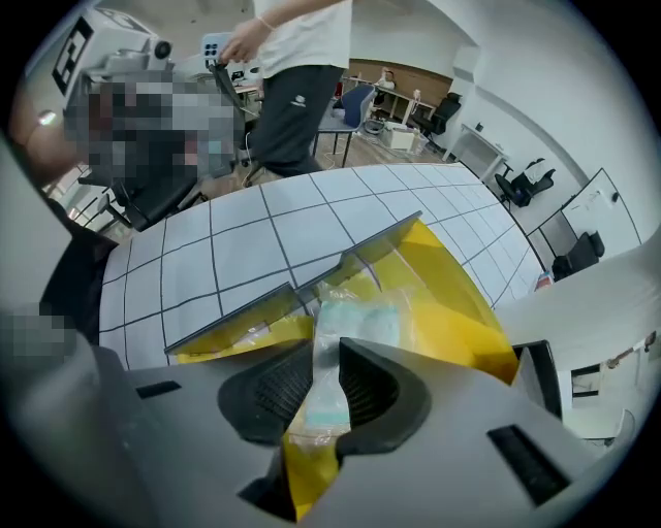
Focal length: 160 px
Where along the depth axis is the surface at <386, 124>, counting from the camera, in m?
~1.794m.
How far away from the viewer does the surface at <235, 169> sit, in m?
~1.366m.
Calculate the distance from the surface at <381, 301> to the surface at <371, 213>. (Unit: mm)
~105mm.
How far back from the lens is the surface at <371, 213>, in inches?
~7.1in.
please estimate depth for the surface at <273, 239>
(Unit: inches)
~6.0in.
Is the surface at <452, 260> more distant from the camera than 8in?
No.
